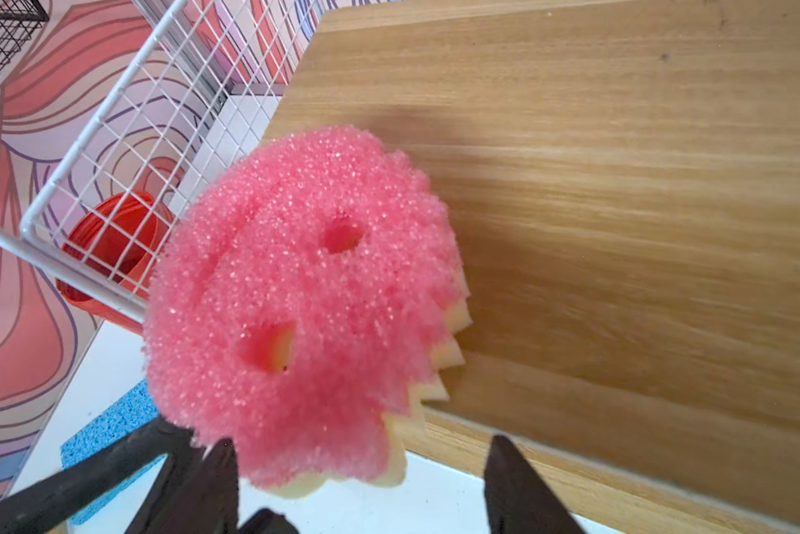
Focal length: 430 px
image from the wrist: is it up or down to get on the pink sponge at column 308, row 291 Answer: up
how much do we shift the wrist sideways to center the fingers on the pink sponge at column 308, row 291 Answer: left 12 mm
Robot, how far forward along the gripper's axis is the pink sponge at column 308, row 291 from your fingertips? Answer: approximately 39 mm
